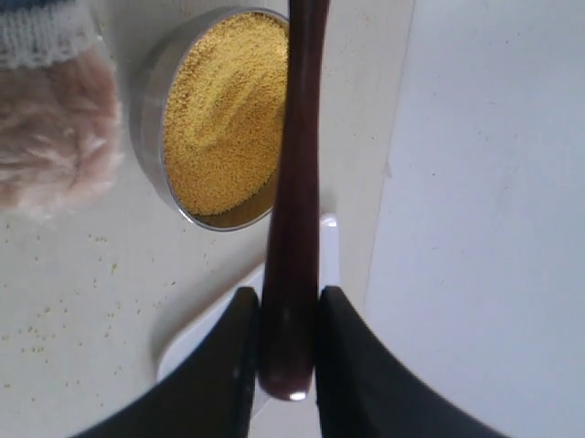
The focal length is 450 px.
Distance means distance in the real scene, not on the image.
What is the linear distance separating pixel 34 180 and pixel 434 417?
0.11m

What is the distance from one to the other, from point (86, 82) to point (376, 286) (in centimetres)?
60.2

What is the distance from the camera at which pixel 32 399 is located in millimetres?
299

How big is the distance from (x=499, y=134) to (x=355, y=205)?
0.18 m

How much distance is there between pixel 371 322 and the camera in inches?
27.81

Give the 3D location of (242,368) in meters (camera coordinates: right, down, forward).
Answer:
(-0.008, 0.030, 0.080)

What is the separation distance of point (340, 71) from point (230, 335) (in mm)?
404

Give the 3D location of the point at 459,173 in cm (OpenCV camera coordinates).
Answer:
(20.1, -3.1, 53.8)

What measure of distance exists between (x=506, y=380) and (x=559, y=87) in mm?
365

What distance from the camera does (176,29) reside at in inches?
11.72

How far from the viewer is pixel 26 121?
11.5cm

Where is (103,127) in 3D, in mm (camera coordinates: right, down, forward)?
(-54, -21, 132)

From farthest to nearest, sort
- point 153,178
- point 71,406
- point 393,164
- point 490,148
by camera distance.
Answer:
1. point 393,164
2. point 490,148
3. point 71,406
4. point 153,178

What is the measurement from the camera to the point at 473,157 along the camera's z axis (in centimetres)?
52.1

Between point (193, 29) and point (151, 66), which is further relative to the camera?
point (151, 66)

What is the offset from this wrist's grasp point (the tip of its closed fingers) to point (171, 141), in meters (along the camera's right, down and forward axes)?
(-0.068, -0.065, 0.141)

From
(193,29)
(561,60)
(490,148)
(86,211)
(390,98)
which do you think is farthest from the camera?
(390,98)

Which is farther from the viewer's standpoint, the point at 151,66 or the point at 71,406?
the point at 71,406

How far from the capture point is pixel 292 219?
0.11m

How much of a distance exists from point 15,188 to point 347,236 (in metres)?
0.49

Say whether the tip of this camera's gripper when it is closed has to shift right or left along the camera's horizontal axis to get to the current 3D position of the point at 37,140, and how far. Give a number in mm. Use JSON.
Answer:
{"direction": "left", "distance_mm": 65}

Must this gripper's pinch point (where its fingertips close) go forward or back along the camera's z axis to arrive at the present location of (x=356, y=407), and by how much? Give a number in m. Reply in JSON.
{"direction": "back", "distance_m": 0.052}

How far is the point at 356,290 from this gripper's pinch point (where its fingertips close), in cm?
55.3

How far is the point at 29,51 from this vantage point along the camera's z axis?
117mm

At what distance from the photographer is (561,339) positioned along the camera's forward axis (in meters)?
0.51

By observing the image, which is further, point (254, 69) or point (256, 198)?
point (256, 198)

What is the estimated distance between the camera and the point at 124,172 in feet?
0.98
